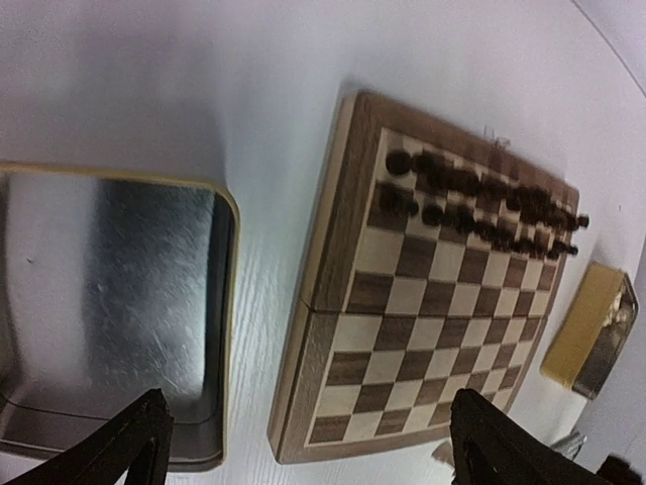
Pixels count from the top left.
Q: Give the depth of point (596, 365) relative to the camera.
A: 0.428 meters
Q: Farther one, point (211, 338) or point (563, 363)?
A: Point (563, 363)
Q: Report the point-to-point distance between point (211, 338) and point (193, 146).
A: 0.126 meters
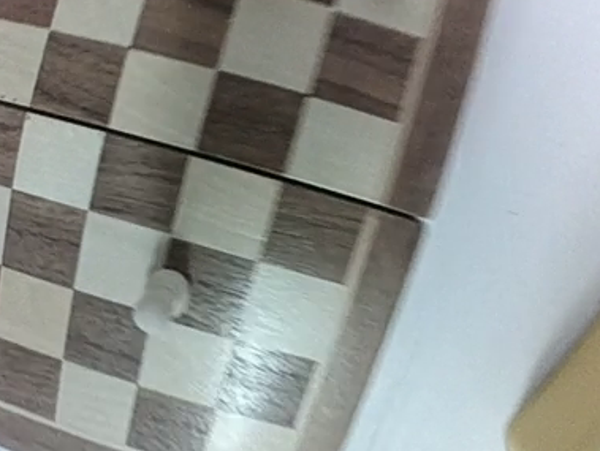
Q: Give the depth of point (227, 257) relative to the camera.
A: 0.182 meters
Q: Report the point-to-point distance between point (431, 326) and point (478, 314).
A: 0.021 meters
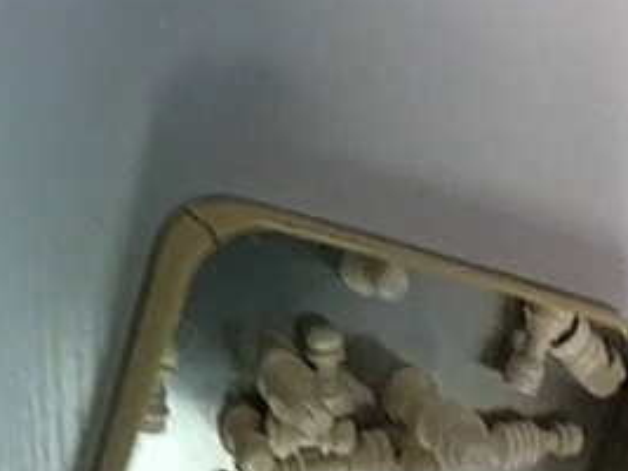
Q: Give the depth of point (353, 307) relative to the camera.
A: 0.258 meters
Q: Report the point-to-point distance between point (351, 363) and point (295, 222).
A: 0.076 meters
